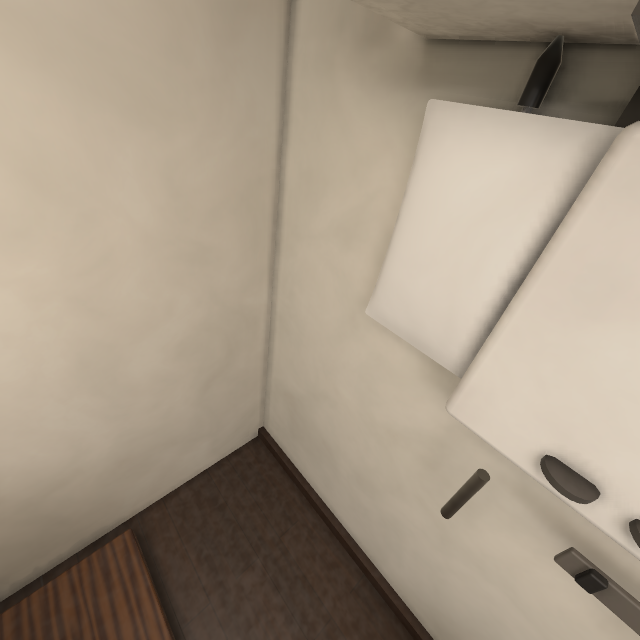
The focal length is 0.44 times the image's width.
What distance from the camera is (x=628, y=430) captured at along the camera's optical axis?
466mm

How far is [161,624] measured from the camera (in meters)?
1.208

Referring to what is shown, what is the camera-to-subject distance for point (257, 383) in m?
1.711

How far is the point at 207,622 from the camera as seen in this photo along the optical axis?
131.4 cm

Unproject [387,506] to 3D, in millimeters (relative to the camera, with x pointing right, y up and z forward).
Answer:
(285, -789, 1259)

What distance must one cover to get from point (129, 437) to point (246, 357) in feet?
1.940

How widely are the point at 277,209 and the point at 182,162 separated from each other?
15.17 inches

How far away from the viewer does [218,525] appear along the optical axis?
1.605 metres

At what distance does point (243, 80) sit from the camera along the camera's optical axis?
0.850 m

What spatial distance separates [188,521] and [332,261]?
1.591m

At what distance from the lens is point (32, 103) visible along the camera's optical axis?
613mm

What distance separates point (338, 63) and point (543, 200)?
646mm

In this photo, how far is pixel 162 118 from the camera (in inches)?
30.35

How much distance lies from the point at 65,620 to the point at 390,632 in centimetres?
137.1

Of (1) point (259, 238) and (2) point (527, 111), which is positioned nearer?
(2) point (527, 111)

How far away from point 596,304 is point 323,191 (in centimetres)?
76.3

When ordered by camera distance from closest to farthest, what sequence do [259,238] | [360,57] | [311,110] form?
[360,57]
[311,110]
[259,238]

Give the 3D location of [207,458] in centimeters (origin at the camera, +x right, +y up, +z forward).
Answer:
(-67.0, -82.4, 177.3)

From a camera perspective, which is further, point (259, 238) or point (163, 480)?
point (163, 480)

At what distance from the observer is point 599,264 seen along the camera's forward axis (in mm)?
429

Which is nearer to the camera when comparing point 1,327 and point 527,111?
point 527,111

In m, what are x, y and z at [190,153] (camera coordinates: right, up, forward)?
(-0.373, 0.479, 0.857)

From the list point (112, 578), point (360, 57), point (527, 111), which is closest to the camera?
point (527, 111)
